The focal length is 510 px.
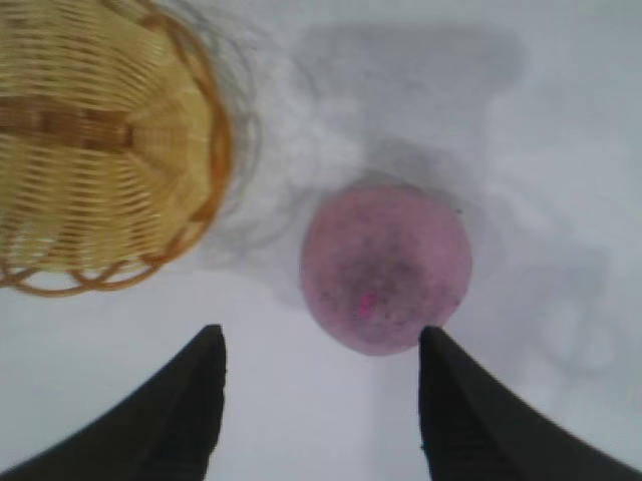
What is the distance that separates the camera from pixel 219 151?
0.21 meters

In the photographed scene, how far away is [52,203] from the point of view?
0.20 metres

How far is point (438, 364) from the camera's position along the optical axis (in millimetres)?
104

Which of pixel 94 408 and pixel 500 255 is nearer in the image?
pixel 500 255

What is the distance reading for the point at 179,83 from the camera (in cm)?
20.0

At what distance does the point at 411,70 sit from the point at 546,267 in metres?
0.10

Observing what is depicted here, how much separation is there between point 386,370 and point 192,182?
0.12m

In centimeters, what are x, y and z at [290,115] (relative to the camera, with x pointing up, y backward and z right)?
(5.1, -22.8, -1.5)

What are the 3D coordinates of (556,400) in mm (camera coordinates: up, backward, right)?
(-78, -236, 106)

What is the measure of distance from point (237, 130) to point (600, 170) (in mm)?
155

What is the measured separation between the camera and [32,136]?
20.4 cm

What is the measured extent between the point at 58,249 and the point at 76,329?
0.242 ft

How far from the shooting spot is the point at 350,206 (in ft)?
0.73

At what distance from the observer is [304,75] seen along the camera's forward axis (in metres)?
0.22

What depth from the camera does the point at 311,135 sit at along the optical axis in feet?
0.75

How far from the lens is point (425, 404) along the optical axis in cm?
11.4

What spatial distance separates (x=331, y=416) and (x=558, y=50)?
0.19m

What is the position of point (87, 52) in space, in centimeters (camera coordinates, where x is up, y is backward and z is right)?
(7.0, -20.4, -9.3)

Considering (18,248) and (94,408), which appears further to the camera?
(94,408)

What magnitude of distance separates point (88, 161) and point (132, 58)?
45 mm
